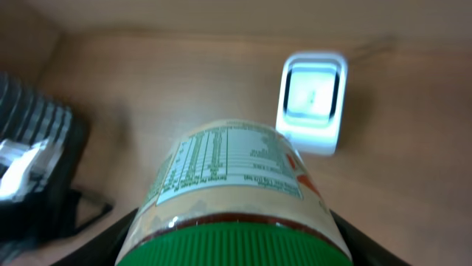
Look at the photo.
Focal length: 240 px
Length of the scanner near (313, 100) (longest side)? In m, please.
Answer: 0.149 meters.
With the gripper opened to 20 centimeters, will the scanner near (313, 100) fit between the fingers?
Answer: Yes.
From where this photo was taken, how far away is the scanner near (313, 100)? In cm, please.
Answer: 33.9 centimeters.
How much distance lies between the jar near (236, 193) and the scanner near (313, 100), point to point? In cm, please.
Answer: 30.8 centimeters.
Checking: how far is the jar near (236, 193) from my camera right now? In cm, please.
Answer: 5.9 centimeters.
